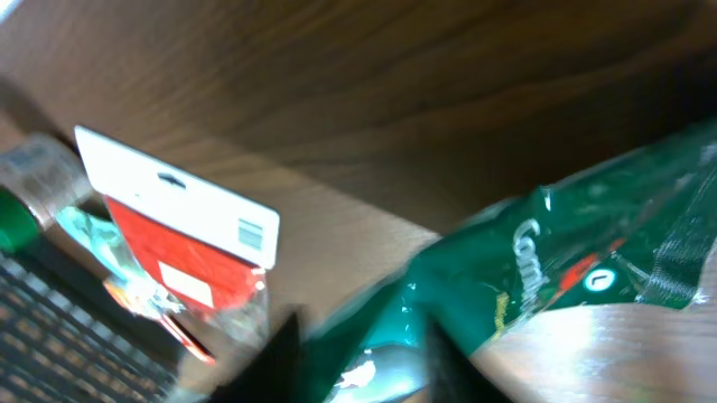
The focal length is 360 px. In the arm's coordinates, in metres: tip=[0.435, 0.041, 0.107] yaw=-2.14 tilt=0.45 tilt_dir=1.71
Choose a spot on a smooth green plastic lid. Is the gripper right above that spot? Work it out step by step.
Smooth green plastic lid: pixel (18, 224)
Going straight down, the gripper lands at: (438, 123)
Offset right in the picture ≈ -0.312 m
Offset up in the picture ≈ -0.118 m
Picture right, in the arm's axes = (cos(yaw), sin(yaw)) = (cos(-2.14), sin(-2.14)) = (-0.539, -0.842)
Picture up, in the arm's axes = (-sin(yaw), cos(yaw)) = (0.842, -0.539)
Move = offset right · picture right + offset up · picture up = -0.312 · (-0.539, -0.842) + (-0.118) · (0.842, -0.539) = (0.069, 0.326) m
Goal = tip + move = (0.435, 0.041) + (0.069, 0.326) = (0.504, 0.367) m
Distance to move = √(0.069² + 0.326²) = 0.333 m
Lined up (within 0.02 m)? 0.333 ≥ 0.02, so no
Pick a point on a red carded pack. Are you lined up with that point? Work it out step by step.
Red carded pack: pixel (199, 233)
Going straight down, the gripper lands at: (438, 123)
Offset right in the picture ≈ -0.189 m
Offset up in the picture ≈ -0.143 m
Picture right, in the arm's axes = (cos(yaw), sin(yaw)) = (cos(-2.14), sin(-2.14)) = (-0.539, -0.842)
Picture up, in the arm's axes = (-sin(yaw), cos(yaw)) = (0.842, -0.539)
Move = offset right · picture right + offset up · picture up = -0.189 · (-0.539, -0.842) + (-0.143) · (0.842, -0.539) = (-0.019, 0.236) m
Goal = tip + move = (0.435, 0.041) + (-0.019, 0.236) = (0.416, 0.277) m
Distance to move = √((-0.019)² + 0.236²) = 0.237 m
Lined up (within 0.02 m)? 0.237 ≥ 0.02, so no
